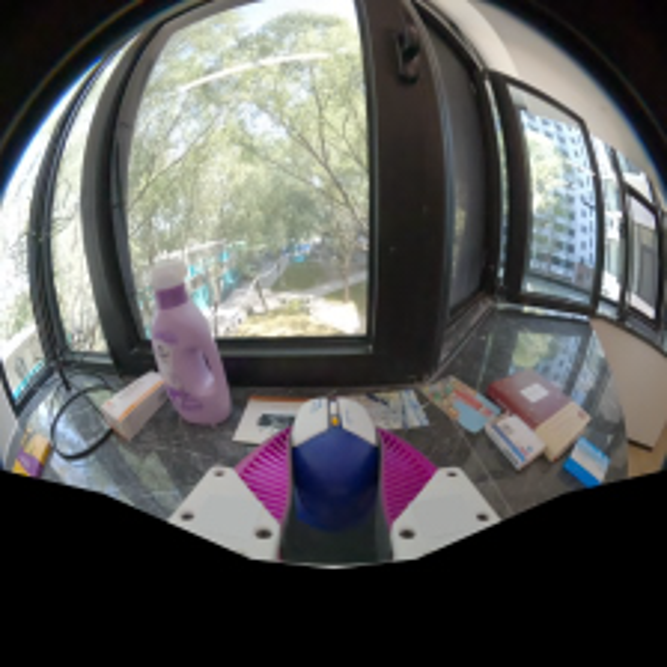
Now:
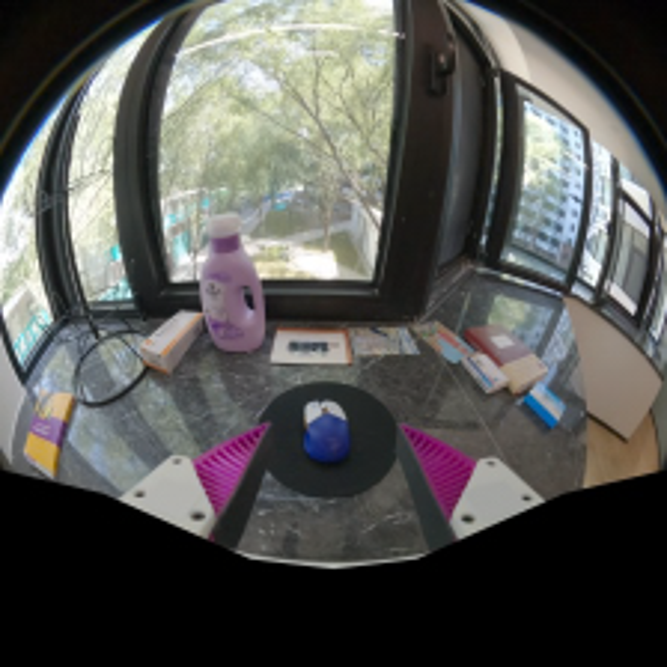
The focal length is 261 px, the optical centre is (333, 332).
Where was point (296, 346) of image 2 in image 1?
[268, 421]
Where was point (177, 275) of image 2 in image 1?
[148, 332]
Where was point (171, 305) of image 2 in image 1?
[142, 364]
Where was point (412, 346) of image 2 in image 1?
[419, 415]
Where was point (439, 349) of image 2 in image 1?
[455, 416]
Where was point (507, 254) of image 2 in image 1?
[526, 284]
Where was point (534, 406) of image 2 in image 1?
[576, 471]
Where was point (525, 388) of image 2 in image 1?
[565, 450]
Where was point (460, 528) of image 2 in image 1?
on the gripper
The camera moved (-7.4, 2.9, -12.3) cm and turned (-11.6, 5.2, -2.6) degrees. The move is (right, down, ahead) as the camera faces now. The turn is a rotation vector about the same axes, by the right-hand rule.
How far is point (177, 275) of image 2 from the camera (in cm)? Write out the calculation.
Match in image 1: (148, 332)
Lens distortion: too large to triangulate
Depth by eye ≈ 56.9 cm
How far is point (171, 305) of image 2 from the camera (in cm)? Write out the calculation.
Match in image 1: (142, 364)
Lens distortion: too large to triangulate
Depth by eye ≈ 56.1 cm
